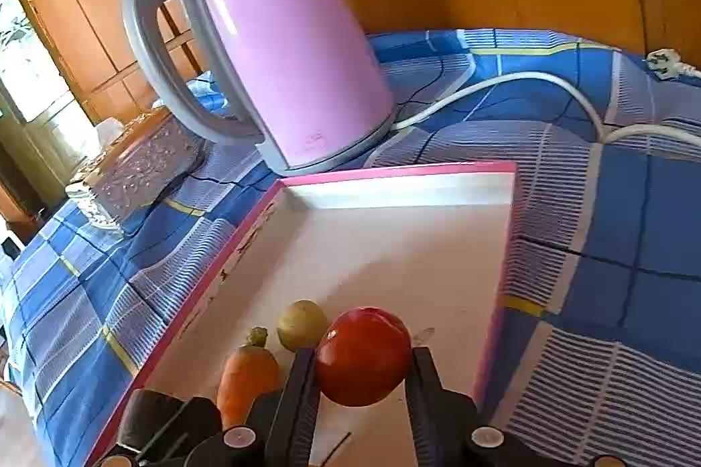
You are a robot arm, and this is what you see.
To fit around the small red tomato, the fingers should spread 26 millimetres.
